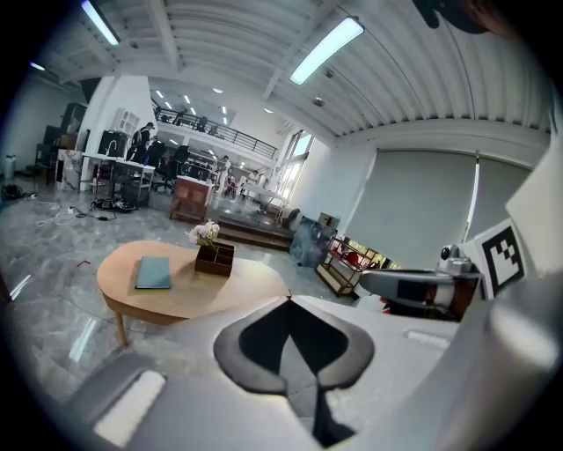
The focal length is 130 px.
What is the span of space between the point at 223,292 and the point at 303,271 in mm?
1654

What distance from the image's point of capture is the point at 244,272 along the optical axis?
766 mm

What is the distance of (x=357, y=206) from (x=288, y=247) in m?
1.524

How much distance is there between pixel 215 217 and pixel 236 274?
2084mm

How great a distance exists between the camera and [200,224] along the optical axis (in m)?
2.198

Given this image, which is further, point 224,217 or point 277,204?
point 277,204

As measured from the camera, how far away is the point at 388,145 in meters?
1.718

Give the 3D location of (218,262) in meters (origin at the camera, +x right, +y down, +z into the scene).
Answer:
(-0.366, 0.177, 0.664)

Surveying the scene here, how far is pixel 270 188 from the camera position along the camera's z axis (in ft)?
12.438

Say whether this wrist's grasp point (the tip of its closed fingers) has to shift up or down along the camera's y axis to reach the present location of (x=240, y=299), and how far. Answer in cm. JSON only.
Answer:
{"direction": "down", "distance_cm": 27.2}

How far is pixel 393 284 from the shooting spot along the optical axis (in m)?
0.114

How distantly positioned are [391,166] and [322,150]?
1.988 meters

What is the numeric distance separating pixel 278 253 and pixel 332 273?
1.006 meters

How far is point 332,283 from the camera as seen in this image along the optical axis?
1750 mm

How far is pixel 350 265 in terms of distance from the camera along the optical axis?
1701 millimetres

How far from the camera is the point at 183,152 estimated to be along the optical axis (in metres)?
2.361

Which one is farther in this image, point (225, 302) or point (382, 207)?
point (382, 207)

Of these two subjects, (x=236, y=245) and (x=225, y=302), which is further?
(x=236, y=245)

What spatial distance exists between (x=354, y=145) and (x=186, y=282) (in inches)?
127.56

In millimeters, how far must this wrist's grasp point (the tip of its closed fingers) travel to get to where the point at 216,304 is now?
537

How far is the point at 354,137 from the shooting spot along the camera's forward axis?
2.152 m

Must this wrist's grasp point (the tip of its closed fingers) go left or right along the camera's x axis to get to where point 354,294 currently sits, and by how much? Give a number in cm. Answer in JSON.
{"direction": "right", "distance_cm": 97.8}

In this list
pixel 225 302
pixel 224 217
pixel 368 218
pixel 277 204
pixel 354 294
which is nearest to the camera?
pixel 225 302

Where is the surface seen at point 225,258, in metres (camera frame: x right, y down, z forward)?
(-0.333, 0.160, 0.685)

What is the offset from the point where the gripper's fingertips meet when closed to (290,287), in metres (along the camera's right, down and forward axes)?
(0.049, 0.649, 1.415)

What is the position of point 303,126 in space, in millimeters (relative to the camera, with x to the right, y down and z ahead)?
(355, -2158, 2344)

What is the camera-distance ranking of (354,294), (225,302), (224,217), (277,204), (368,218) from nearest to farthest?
1. (225,302)
2. (354,294)
3. (368,218)
4. (224,217)
5. (277,204)
